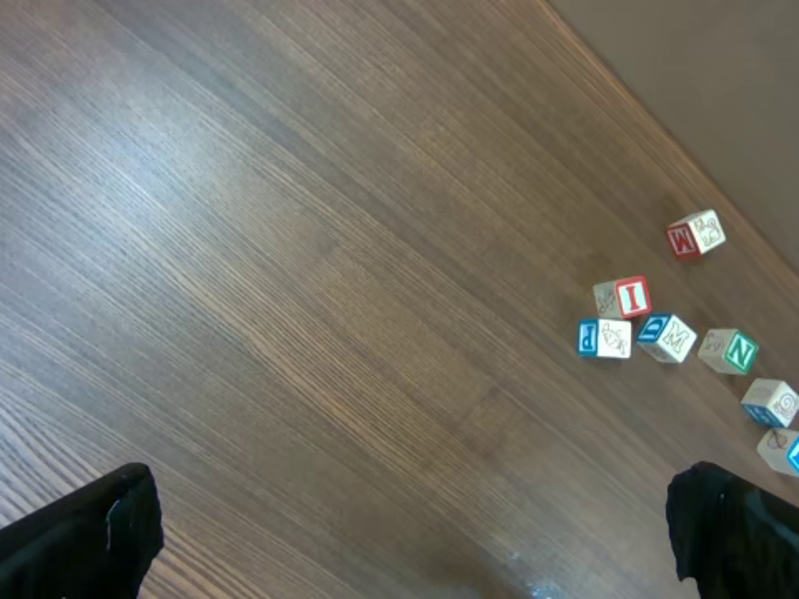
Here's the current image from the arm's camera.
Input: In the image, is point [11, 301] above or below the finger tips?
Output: above
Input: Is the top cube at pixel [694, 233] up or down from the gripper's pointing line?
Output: down
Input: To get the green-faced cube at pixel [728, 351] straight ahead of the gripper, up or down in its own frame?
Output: down
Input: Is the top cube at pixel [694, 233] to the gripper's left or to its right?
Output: right
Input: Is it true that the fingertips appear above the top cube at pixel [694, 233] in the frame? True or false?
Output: false
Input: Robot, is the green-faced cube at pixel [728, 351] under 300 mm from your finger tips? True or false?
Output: false
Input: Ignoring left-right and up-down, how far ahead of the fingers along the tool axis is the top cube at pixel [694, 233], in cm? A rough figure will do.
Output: approximately 37 cm
